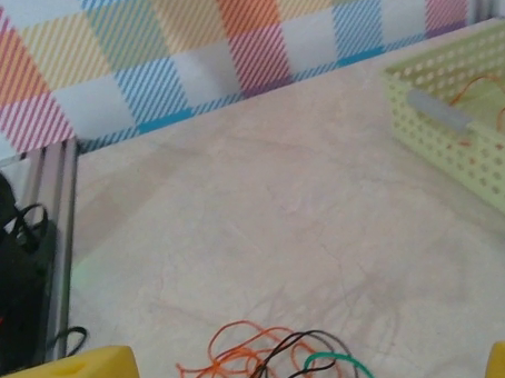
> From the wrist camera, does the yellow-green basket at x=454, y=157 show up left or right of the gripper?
Right.
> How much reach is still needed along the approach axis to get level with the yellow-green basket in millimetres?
Around 316 mm.
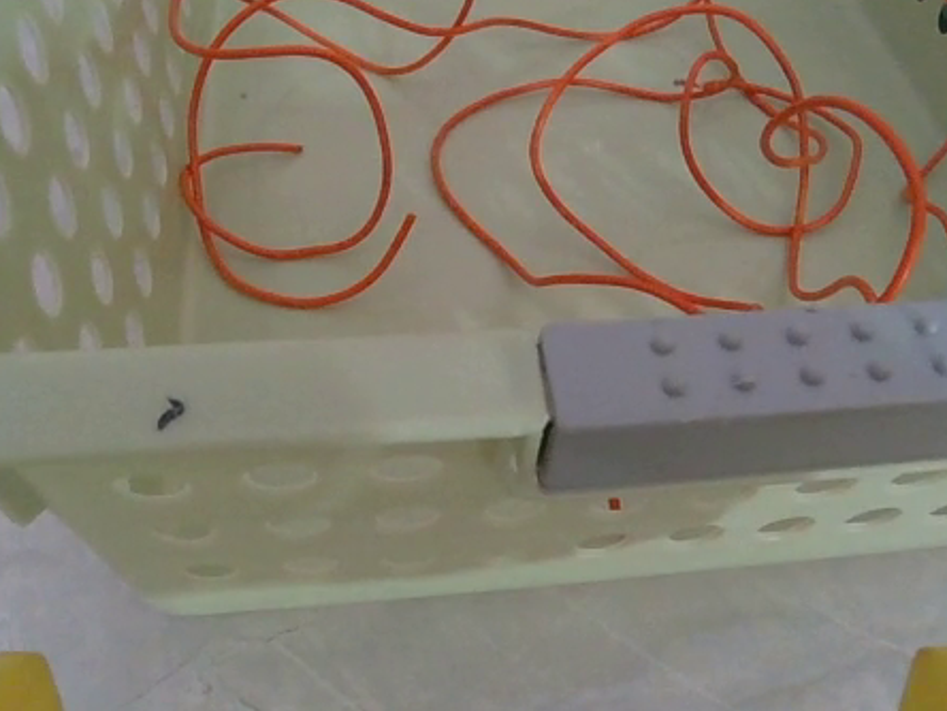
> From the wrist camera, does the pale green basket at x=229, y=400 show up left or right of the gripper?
Left.
